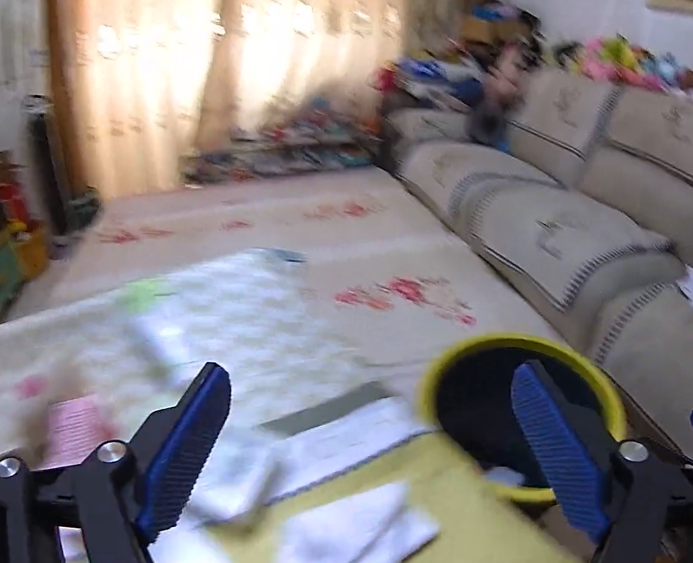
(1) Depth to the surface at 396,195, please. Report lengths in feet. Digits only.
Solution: 7.0
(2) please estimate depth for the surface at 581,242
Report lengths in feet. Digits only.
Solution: 3.5
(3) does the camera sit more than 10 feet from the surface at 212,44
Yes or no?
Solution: No.
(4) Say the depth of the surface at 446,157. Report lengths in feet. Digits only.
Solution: 6.0
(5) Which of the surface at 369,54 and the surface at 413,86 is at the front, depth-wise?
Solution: surface at 413,86
